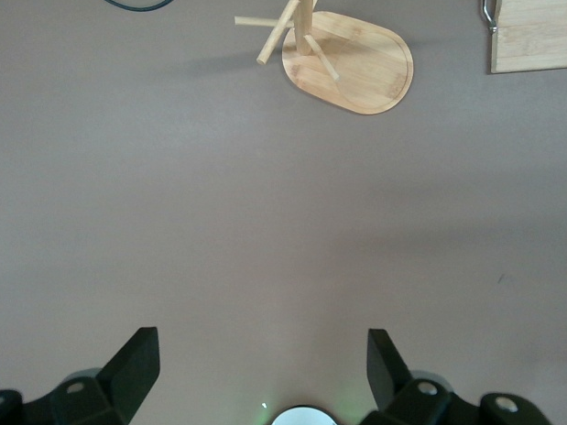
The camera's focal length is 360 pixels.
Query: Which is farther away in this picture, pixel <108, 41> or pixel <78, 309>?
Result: Pixel <78, 309>.
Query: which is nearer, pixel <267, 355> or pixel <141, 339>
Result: Pixel <141, 339>.
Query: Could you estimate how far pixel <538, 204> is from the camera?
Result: 61.5 centimetres.
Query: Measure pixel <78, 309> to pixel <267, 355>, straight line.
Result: 38.9 centimetres.
